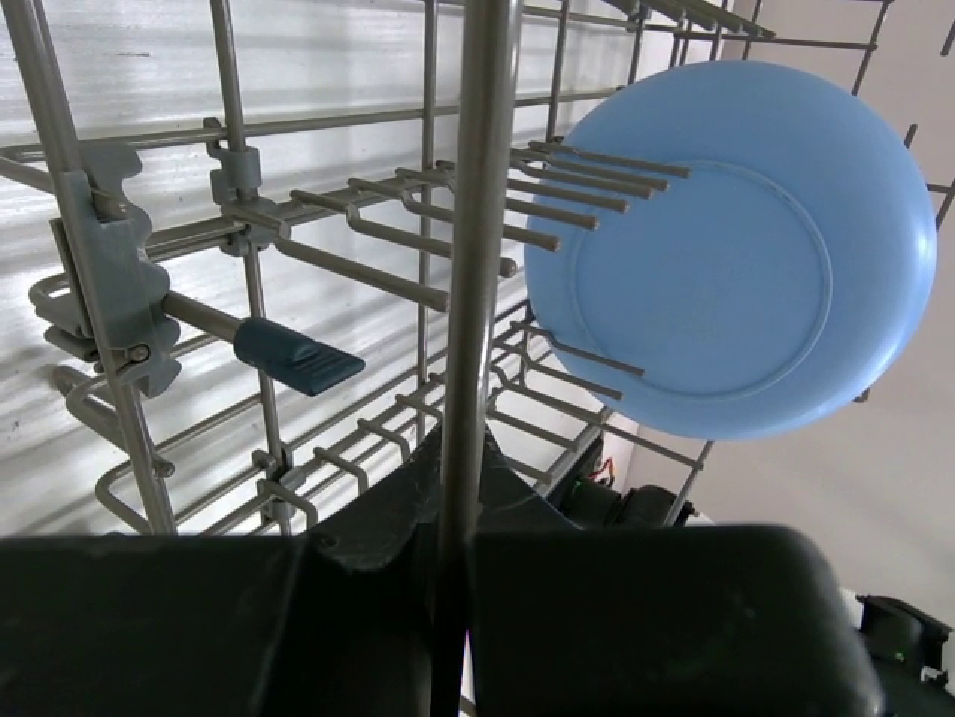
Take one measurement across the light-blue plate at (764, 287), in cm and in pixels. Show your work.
Real size ~ 18.1 cm
Edge pixels: (658, 427), (808, 75)
Size in the image = sqrt((808 - 658)**2 + (427 - 75)**2) = 383 px
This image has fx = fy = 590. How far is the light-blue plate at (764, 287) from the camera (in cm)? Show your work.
Depth = focal length * real size / size in the image = 590 * 18.1 / 383 = 27.9 cm
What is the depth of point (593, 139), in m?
0.284
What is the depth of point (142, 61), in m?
0.161
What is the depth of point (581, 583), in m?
0.032
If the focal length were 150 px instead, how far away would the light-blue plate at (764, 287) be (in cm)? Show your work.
Depth = focal length * real size / size in the image = 150 * 18.1 / 383 = 7.1 cm
